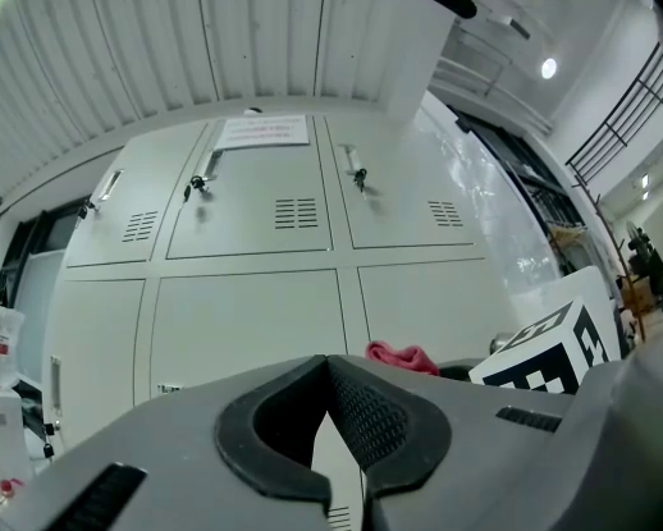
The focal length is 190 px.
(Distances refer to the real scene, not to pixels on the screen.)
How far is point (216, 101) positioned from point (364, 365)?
6.030ft

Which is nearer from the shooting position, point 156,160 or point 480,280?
point 480,280

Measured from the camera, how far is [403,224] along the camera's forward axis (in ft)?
1.064

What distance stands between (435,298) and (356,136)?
1.347ft

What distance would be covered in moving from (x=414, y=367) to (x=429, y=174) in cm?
41.5

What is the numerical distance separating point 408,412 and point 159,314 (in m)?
0.305

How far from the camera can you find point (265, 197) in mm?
310

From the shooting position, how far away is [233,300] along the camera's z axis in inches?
9.23

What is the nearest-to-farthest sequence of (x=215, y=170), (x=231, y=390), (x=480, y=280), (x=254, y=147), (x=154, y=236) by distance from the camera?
(x=231, y=390)
(x=154, y=236)
(x=480, y=280)
(x=215, y=170)
(x=254, y=147)

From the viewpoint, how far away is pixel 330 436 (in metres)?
0.184

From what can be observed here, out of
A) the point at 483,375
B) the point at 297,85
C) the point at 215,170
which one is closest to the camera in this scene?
the point at 483,375

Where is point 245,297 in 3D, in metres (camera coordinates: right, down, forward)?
(-0.113, 0.043, 0.238)

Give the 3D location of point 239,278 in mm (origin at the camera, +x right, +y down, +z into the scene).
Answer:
(-125, 18, 248)

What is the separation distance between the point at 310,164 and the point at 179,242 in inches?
10.99

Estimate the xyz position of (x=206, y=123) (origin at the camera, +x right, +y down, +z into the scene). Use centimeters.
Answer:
(-34.0, -39.4, 39.9)

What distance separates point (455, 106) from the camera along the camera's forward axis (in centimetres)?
252.3

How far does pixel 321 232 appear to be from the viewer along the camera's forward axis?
29.5 centimetres

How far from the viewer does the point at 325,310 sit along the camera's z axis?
0.810 feet

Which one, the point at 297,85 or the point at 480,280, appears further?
the point at 297,85

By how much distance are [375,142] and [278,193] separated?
288 mm

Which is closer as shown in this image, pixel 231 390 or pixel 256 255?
pixel 231 390

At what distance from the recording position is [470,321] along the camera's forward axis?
10.49 inches

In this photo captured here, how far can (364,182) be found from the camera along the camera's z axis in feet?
1.156
